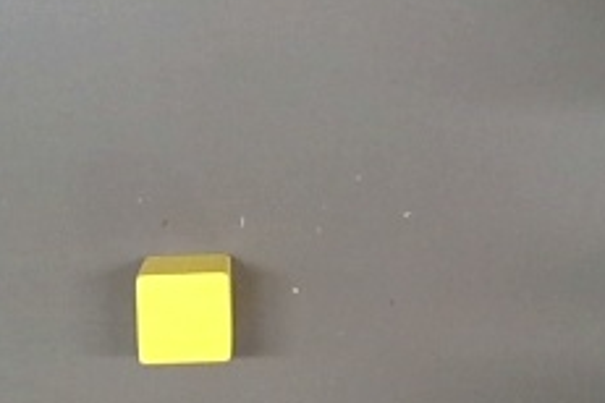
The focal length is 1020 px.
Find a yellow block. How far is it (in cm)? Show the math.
Pixel: (184, 291)
Endpoints: (137, 308), (231, 308)
Span in the image = 231 − 137 = 94 px
True span ≈ 5.0 cm
Depth = focal length × true span ÷ span in the image = 1020 × 5.0 ÷ 94 = 54.3 cm
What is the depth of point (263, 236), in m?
0.586
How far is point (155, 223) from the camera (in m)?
0.586
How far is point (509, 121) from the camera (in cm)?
57.6
